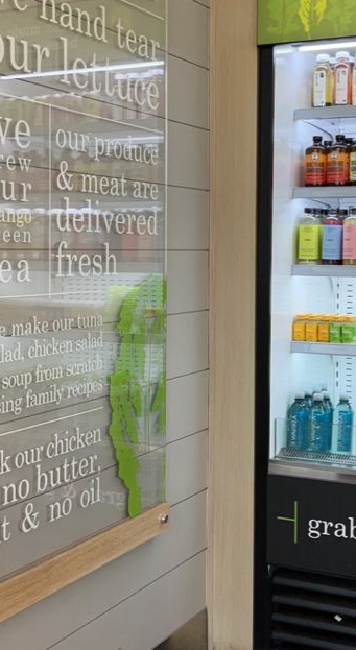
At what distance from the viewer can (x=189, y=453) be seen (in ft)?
10.2

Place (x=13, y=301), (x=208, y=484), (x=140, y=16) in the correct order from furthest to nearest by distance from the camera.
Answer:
1. (x=208, y=484)
2. (x=140, y=16)
3. (x=13, y=301)

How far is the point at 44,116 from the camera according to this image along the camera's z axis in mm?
2295

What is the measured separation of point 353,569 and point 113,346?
1.12m

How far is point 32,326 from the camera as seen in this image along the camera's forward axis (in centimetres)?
230

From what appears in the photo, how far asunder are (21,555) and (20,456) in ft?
0.81

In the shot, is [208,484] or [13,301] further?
[208,484]

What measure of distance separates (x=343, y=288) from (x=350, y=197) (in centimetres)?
37

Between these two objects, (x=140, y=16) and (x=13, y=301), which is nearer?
(x=13, y=301)

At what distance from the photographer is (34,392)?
2.32 metres

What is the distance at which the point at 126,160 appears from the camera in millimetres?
2647

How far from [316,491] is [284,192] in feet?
3.37

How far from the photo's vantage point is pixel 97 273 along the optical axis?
100 inches

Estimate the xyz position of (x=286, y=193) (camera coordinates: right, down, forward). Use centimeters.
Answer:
(38, -46, 309)

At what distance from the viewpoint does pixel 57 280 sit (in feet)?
7.82

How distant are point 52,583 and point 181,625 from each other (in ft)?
2.86

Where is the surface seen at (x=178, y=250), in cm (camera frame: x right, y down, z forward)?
(0, -25, 297)

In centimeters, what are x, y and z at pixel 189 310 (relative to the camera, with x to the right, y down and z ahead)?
(4, -5, 307)

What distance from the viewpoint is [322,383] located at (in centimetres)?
331

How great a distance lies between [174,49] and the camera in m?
2.88

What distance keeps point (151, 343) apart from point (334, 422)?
78 cm

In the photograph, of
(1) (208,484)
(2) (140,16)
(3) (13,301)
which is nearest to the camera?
(3) (13,301)
